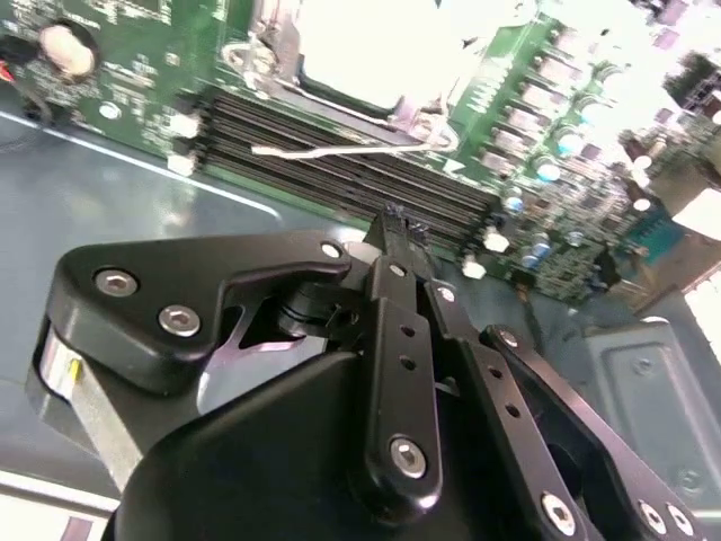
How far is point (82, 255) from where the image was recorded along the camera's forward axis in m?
0.07

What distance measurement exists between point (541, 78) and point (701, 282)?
0.11 meters

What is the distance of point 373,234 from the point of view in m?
0.15

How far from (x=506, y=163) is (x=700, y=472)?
134 mm

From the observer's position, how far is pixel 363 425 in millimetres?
66

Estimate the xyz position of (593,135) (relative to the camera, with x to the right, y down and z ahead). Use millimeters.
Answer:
(97, -55, 184)

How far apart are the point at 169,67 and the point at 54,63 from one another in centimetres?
5.1

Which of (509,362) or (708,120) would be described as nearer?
(509,362)

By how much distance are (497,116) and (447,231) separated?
61 mm

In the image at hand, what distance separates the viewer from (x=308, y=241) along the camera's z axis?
0.11 meters

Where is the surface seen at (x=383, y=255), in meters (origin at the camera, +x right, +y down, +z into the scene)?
(0.007, -0.004, 0.123)

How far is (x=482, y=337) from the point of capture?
0.12 meters

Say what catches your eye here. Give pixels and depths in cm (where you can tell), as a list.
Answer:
- thin wire locking lever (339, 150)
- silvery cpu cover (272, 54): 17.2 cm

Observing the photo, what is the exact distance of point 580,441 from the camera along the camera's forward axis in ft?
0.30

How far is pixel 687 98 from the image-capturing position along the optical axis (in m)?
0.16

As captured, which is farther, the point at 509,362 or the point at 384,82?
the point at 384,82

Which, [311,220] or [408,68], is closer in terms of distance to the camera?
[408,68]

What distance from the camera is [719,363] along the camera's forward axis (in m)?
0.17
